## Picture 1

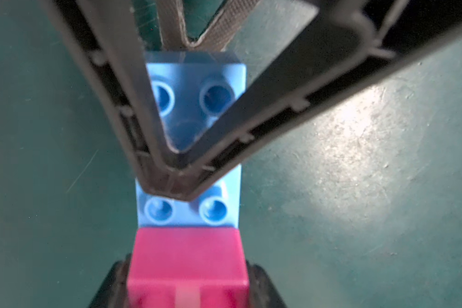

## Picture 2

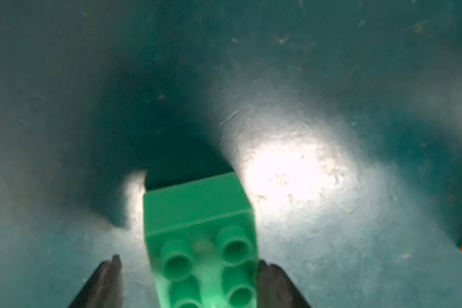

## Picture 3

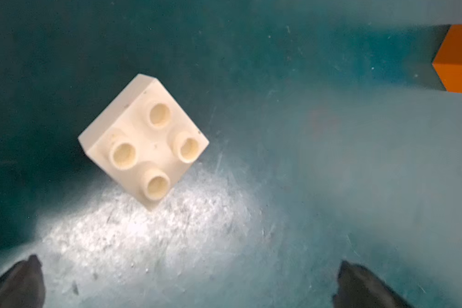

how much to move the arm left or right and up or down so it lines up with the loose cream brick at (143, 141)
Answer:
left 1.6 cm, up 3.4 cm
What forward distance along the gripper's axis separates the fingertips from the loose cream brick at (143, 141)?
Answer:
approx. 2.3 cm
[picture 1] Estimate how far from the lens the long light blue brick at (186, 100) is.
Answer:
approx. 8.8 cm
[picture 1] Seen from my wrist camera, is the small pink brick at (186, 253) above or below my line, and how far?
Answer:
up 1.6 cm
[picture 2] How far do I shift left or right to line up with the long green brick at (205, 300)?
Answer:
right 0.4 cm
